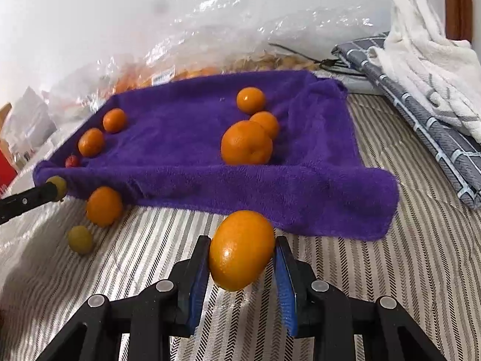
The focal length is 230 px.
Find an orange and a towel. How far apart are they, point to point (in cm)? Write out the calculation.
Orange: pixel (242, 243), depth ≈ 10.0 cm
Towel: pixel (315, 186), depth ≈ 13.5 cm
Gap in the image plane ≈ 5.1 cm
Depth gap = 13.5 − 10.0 = 3.5 cm
Distance = √(gap in the image plane² + depth gap²) = √(5.1² + 3.5²) = 6.2 cm
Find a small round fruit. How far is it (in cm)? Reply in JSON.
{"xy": [91, 143], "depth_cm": 25.3}
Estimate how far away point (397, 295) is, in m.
0.103
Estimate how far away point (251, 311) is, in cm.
11.7
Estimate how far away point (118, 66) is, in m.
0.389
